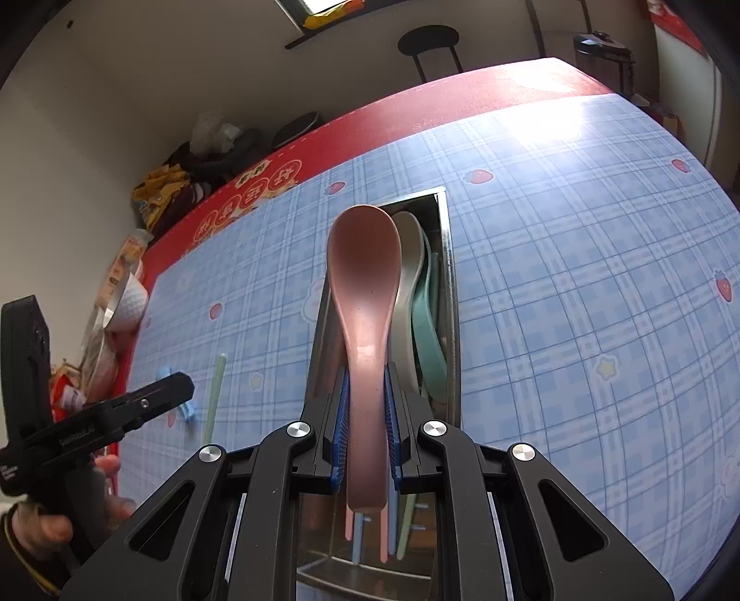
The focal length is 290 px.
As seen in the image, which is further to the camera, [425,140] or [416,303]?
[425,140]

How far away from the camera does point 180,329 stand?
0.373 meters

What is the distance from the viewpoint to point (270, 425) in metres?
0.223

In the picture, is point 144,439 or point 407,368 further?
point 144,439

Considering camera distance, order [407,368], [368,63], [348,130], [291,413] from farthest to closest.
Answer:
[368,63] > [348,130] > [291,413] > [407,368]

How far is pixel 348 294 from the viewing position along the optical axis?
0.445 feet

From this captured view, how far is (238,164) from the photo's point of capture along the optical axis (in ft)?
3.553

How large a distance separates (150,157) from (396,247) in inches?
56.89

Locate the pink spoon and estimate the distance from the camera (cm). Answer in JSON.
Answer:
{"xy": [365, 296], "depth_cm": 13.3}

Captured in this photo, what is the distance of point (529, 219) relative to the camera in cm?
20.2

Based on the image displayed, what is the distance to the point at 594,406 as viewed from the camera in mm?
124

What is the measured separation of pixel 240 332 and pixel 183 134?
1.343 m

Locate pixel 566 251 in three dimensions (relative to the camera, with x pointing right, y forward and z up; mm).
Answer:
(153, 175, 42)

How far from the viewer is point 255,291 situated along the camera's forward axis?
317 millimetres

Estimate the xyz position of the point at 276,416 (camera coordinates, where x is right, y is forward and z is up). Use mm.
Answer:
(-76, 225, -94)

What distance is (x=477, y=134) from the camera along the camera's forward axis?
0.920 ft

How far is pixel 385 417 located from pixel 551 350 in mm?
124

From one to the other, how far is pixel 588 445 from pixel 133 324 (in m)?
0.739
